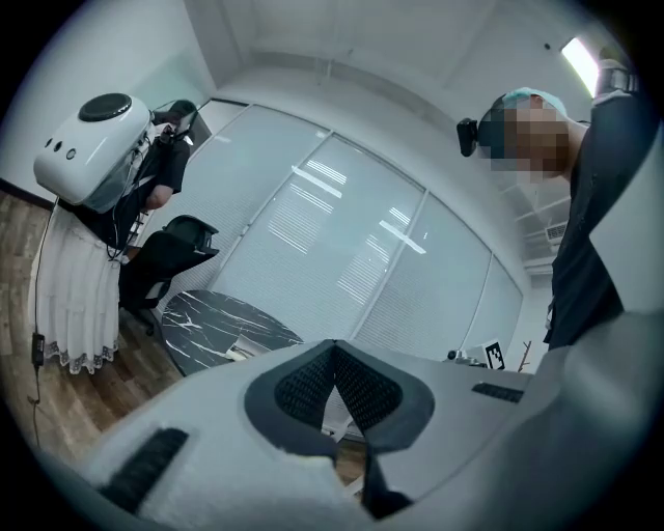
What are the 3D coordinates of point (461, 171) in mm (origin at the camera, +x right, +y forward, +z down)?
(1538, 1403, -1122)

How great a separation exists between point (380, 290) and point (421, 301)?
0.39 metres

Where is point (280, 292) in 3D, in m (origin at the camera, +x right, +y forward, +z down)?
(-0.367, 1.059, 0.198)

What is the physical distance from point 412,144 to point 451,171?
549 millimetres

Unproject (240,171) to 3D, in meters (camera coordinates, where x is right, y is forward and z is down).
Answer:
(-0.803, 1.124, -0.809)

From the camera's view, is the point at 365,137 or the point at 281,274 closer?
the point at 281,274

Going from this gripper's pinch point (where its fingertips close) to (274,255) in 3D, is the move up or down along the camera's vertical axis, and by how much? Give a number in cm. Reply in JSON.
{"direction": "up", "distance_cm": 12.0}

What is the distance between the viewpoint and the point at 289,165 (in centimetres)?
118.4

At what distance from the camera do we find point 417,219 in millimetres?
1253

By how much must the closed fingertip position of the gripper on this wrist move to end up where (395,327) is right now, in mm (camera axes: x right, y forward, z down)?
(477, 1008, 430)

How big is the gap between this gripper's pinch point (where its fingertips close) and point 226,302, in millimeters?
907

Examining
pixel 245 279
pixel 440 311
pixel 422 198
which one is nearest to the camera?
pixel 245 279

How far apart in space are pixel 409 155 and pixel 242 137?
1.70 metres

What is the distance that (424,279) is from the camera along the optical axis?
1.19 m

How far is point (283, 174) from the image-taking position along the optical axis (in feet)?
3.83

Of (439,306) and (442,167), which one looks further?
(442,167)

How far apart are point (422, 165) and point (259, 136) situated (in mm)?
1662

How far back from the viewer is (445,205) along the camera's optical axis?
131.2 centimetres

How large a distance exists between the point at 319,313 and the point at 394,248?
2.517ft

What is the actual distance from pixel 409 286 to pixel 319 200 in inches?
38.84

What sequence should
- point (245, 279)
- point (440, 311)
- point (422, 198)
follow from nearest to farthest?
point (245, 279) → point (440, 311) → point (422, 198)

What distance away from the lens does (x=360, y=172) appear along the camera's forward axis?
1252mm

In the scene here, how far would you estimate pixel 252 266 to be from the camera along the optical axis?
1060 millimetres

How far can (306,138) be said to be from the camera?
123.9 centimetres

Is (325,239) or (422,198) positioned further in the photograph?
(422,198)

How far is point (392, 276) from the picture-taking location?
1.16 metres

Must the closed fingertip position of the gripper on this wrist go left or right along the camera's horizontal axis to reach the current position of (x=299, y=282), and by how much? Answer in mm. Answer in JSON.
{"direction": "left", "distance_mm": 244}
